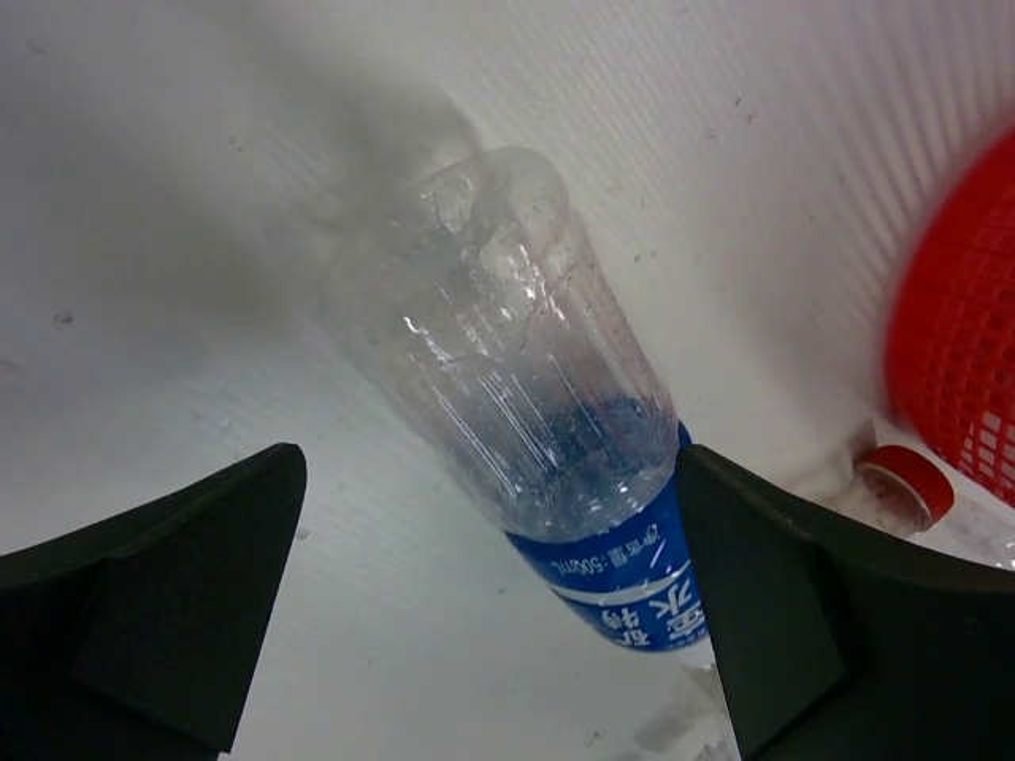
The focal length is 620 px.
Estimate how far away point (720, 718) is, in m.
0.35
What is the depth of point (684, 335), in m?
0.23
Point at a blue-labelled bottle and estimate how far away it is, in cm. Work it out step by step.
Location: (470, 300)
Edges: (410, 190), (638, 649)
Apparent size = sqrt((638 - 410)^2 + (649 - 190)^2) = 513 px
Actual size: about 15.8 cm
Depth = focal length * actual size / apparent size = 620 * 15.8 / 513 = 19.1 cm
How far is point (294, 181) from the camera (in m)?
0.16
